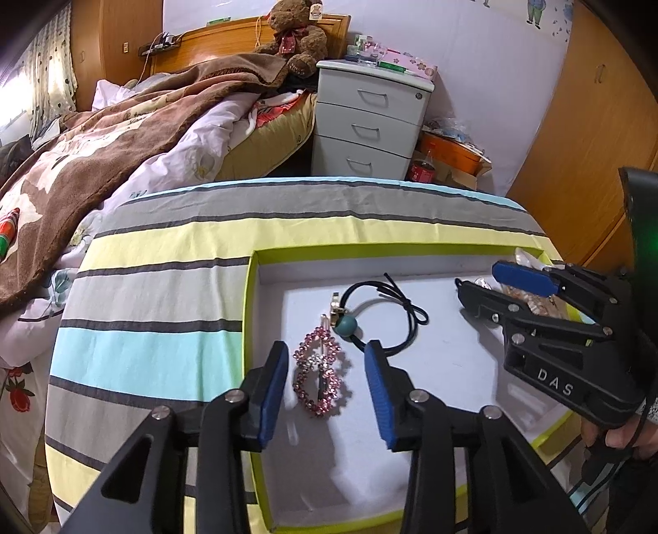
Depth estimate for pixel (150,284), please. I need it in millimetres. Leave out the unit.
157

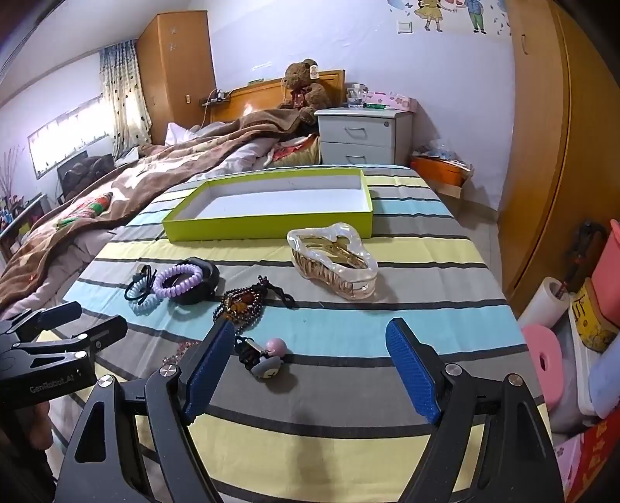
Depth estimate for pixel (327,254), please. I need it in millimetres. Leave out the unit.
217

